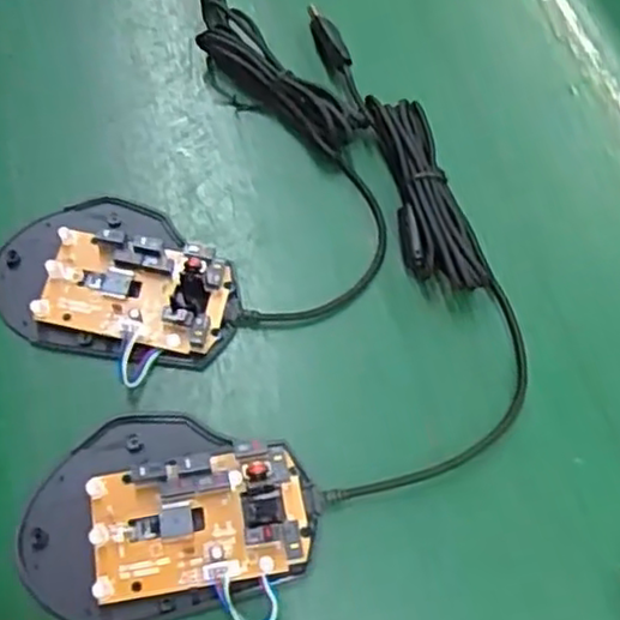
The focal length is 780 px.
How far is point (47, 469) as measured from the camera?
312 millimetres

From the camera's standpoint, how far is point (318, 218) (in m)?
0.359

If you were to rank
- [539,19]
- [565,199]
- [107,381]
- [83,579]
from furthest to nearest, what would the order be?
[539,19]
[565,199]
[107,381]
[83,579]

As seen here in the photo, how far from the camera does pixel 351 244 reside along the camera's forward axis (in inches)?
13.90

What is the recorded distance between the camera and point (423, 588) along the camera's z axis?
312 mm

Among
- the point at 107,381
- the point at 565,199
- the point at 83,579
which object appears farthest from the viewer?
the point at 565,199

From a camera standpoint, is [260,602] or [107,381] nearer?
[260,602]

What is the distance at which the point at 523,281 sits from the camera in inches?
13.99

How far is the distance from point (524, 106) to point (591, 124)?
0.033 metres

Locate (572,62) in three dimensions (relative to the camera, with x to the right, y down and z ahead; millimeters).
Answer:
(135, -128, 404)

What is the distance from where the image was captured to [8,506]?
30.6 centimetres

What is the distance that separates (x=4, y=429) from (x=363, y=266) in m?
0.167

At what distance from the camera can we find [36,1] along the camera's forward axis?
1.373 feet

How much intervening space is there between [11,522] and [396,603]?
14.8 cm

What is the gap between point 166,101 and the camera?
15.18 inches

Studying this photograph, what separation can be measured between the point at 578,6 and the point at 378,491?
284mm

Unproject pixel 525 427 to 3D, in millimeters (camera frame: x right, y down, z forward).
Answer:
(84, 45, 328)

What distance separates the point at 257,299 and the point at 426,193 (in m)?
0.088

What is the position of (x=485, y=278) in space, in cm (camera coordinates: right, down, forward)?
(7.3, -1.4, 33.8)

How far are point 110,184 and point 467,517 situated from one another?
0.211 m

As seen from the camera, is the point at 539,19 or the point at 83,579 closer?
the point at 83,579

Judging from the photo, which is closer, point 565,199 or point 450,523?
point 450,523

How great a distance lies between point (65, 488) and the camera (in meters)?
0.309
